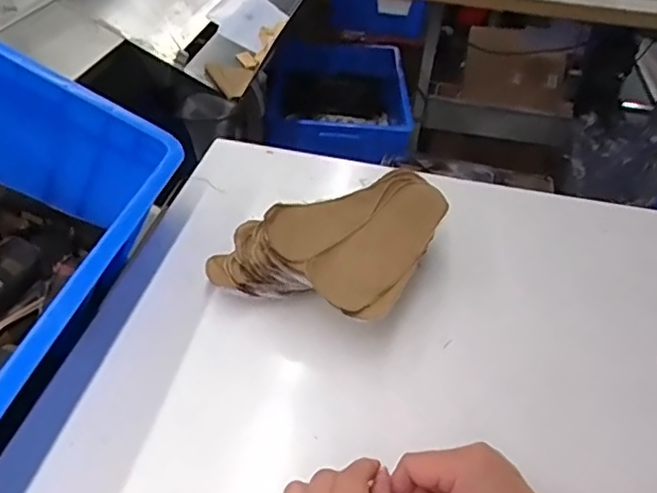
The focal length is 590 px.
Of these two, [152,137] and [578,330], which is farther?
[578,330]

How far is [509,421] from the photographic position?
77.6cm

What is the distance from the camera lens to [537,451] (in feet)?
2.494

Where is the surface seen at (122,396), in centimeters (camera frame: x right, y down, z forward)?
(-16.9, 12.3, 48.3)

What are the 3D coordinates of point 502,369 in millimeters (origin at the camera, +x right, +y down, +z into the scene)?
(233, 164, 787)

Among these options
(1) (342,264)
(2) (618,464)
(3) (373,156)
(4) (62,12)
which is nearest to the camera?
(1) (342,264)

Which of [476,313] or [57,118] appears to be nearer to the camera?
[57,118]

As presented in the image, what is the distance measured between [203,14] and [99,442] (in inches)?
37.55

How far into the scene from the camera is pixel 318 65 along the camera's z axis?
5.176ft

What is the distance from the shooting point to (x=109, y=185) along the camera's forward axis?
0.646m

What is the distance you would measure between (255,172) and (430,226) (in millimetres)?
237

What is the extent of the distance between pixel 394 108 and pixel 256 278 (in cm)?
123.8

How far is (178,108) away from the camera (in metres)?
1.407

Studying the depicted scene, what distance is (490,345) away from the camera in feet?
2.594

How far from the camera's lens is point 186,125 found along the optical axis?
140.5cm

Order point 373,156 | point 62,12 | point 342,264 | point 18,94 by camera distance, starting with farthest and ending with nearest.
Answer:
point 373,156 → point 62,12 → point 18,94 → point 342,264

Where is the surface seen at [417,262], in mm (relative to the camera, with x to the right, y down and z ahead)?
(85, 16, 562)

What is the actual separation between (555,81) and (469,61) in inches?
10.79

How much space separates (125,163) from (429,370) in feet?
1.446

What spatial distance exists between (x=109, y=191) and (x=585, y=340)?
2.042ft

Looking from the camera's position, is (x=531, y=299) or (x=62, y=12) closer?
(x=531, y=299)

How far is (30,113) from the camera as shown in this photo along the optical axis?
608mm

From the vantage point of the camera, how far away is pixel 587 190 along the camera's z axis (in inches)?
61.35
